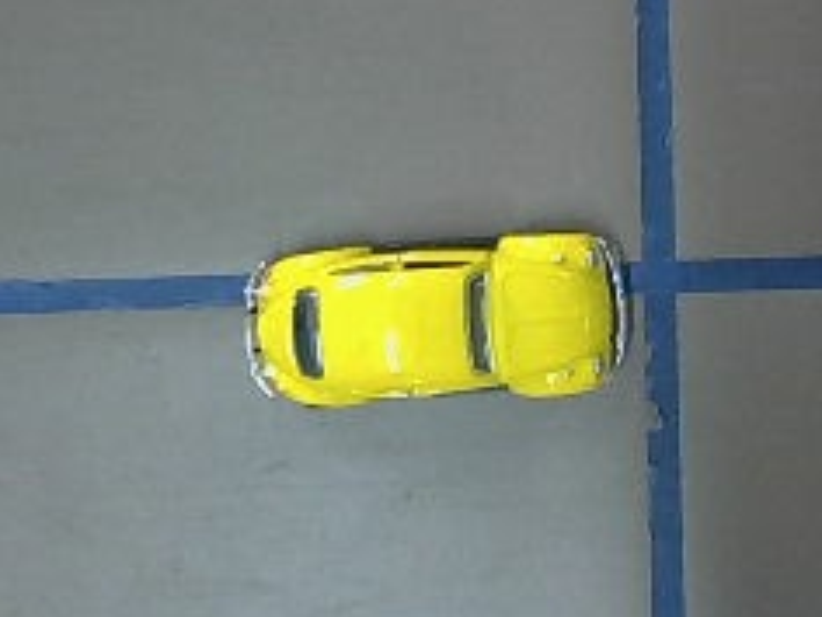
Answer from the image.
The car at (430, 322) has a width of 4.3 cm.
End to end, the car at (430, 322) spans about 11.4 cm.
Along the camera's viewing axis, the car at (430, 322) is 45.9 cm out.
